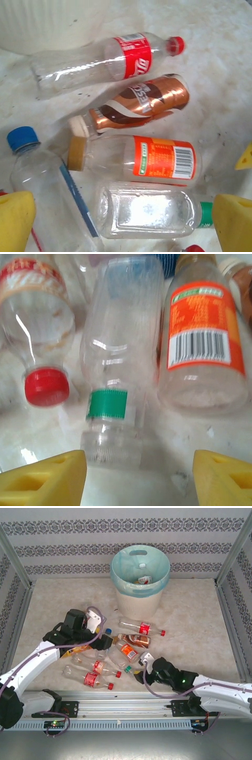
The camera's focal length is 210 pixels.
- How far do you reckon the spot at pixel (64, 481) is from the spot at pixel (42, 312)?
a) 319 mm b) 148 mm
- b)
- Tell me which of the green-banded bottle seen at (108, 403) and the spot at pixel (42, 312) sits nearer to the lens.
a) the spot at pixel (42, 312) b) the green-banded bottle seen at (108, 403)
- b)
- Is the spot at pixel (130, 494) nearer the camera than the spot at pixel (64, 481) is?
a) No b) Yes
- a)
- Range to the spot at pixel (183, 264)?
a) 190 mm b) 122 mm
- a)
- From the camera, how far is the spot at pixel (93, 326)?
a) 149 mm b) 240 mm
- a)
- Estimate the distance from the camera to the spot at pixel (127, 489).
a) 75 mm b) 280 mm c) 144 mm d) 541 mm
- c)
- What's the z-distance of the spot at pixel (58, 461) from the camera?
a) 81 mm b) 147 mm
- a)
